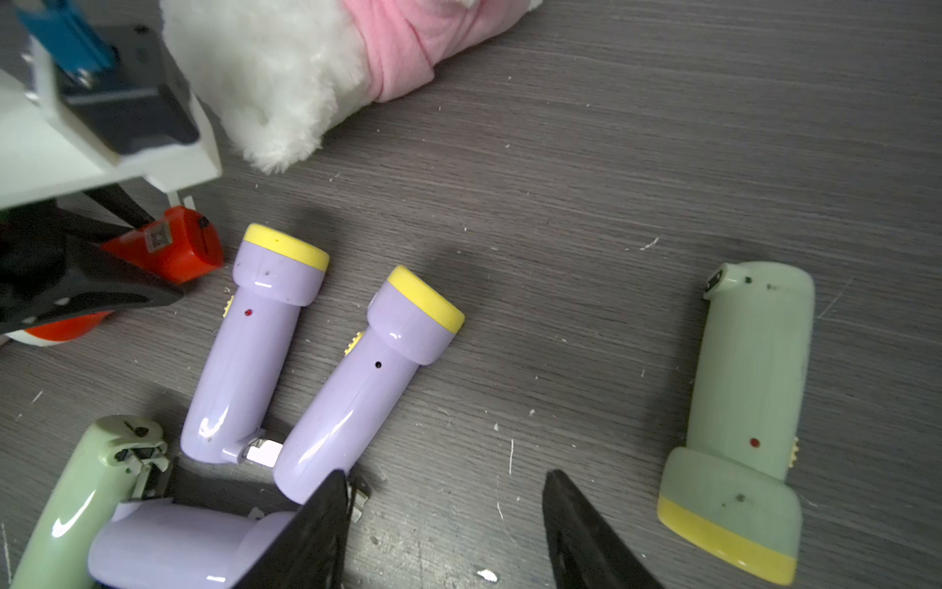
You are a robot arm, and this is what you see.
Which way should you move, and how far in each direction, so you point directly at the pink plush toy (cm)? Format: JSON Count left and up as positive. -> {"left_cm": 7.5, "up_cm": 10.9}
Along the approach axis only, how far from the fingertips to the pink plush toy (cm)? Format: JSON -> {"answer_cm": 10.9}
